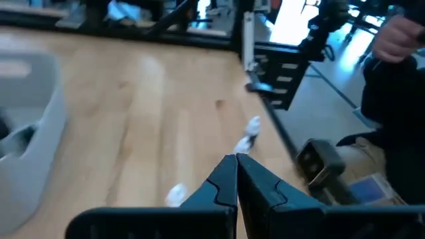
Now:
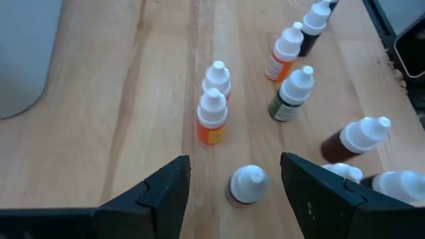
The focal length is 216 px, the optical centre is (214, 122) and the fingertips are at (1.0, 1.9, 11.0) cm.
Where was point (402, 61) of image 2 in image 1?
[302, 171]
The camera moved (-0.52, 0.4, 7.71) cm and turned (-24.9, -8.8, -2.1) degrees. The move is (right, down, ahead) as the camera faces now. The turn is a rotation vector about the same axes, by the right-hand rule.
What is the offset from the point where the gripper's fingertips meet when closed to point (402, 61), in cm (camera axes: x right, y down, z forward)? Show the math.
Same point in image 1: (302, 171)
Lens distortion: small
Corrected for the turn = (302, 171) rotated by (24.9, 8.8, 2.1) degrees = (343, 80)
Shift in x = 343 − 402 = -59 px
Pixels from centre = 343 − 214 = 129 px
Depth = (focal length × move right − pixels from centre × move ahead) ÷ shift = (216 × (-0.52) − 129 × 7.71) ÷ (-59) = (-112.32 − 994.59) ÷ (-59) = -1106.91 ÷ (-59) = 18.8 cm
Right of the camera ≈ 16.6 cm
Down from the camera ≈ -5.4 cm
Offset = (right, down, depth) − fingertips = (16.6, -5.4, 18.8) − (1.0, 1.9, 11.0) = (15.6, -7.3, 7.8) cm
Between the fingers? no
